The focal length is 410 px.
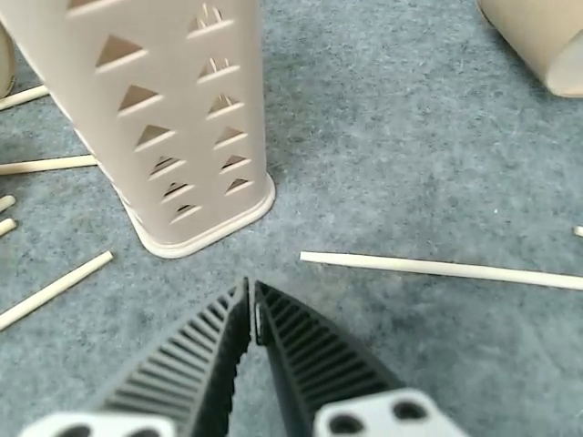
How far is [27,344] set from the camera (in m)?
0.17

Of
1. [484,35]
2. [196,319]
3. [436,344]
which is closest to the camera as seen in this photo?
[196,319]

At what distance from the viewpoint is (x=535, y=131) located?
8.45 inches

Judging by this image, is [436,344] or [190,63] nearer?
[190,63]

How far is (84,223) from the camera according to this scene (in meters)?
0.19

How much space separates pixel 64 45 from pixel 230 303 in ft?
0.24

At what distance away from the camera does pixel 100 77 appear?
102 mm

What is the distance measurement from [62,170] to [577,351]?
0.24 m

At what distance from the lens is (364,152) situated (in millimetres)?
209

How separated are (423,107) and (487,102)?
0.115 feet

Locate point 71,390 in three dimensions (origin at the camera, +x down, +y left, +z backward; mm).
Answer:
(69, 83, -164)

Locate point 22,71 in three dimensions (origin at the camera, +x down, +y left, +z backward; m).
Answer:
(-0.084, 0.152, -0.242)

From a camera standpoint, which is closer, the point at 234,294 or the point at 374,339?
the point at 234,294

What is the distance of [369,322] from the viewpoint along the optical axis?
0.17 m

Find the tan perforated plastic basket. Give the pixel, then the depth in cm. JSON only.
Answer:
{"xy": [174, 109], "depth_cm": 12.1}

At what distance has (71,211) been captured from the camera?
0.640ft

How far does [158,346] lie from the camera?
96mm

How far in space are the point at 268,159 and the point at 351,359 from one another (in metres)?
0.13
